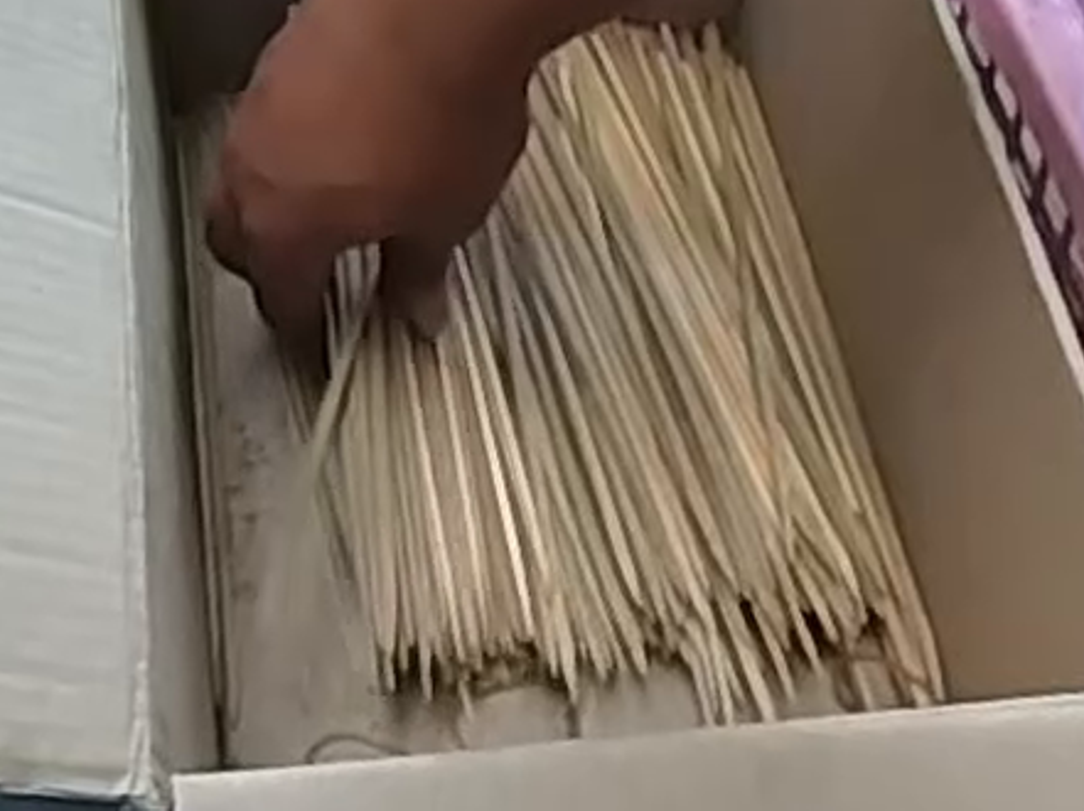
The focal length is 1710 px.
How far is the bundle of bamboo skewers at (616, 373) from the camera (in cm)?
52.6
